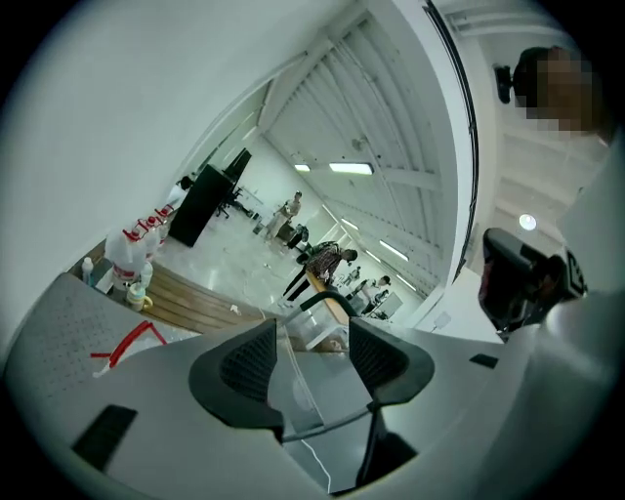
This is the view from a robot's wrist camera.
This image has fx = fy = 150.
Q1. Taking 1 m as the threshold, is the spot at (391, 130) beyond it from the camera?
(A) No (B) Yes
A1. B

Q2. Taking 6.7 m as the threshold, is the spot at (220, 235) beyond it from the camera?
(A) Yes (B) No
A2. B

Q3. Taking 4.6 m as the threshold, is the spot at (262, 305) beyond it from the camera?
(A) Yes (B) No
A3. B

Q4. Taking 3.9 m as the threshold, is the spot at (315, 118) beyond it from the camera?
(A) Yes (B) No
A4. B

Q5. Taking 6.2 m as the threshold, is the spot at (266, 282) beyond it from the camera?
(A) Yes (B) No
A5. B

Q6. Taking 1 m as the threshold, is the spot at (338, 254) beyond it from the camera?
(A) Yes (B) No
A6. A

